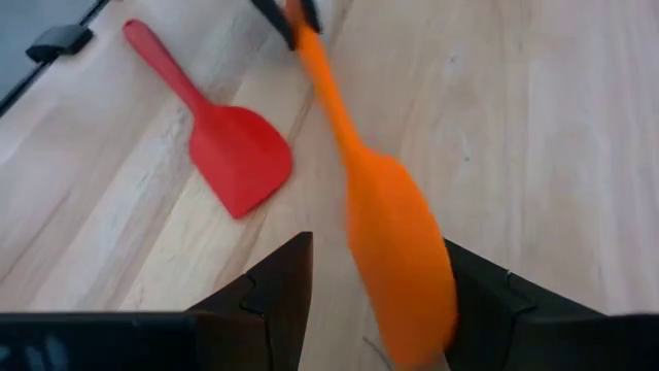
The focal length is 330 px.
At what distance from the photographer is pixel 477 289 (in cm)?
7.0

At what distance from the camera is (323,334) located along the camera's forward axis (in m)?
0.105

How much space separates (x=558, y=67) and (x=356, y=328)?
0.426 ft

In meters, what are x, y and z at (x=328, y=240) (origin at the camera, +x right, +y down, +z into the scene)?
(-0.001, 0.019, 0.121)

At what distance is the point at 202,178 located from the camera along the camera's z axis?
153mm

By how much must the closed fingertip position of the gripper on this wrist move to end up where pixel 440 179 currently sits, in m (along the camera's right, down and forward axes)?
(0.030, -0.021, 0.013)

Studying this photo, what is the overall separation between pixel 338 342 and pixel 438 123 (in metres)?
0.091

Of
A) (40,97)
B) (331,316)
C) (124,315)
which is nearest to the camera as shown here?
(124,315)

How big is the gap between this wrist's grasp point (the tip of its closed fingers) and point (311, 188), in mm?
37

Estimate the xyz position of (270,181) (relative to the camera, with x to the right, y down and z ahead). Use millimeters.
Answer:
(-26, -2, 140)

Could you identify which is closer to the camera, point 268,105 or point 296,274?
point 296,274

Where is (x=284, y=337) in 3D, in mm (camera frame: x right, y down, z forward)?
(-10, 32, 70)

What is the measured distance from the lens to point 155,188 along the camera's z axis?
0.157 meters

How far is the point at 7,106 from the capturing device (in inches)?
9.41

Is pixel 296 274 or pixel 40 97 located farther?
pixel 40 97

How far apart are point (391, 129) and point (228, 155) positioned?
7.4 centimetres

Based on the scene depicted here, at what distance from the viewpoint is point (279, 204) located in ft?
0.442

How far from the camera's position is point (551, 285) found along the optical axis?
0.096 meters

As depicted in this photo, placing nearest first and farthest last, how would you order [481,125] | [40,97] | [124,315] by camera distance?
1. [124,315]
2. [481,125]
3. [40,97]

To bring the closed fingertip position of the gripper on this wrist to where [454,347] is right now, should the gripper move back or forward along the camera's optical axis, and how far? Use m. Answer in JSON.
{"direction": "back", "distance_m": 0.029}

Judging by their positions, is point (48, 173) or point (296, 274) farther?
point (48, 173)

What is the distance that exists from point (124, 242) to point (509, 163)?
0.527ft

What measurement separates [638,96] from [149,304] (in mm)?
197

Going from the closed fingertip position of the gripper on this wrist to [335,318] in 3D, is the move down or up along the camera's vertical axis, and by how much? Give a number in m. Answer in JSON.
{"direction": "down", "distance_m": 0.024}

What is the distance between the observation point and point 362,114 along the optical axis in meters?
0.148

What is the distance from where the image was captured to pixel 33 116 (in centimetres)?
22.2

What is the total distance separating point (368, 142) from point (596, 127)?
8.2cm
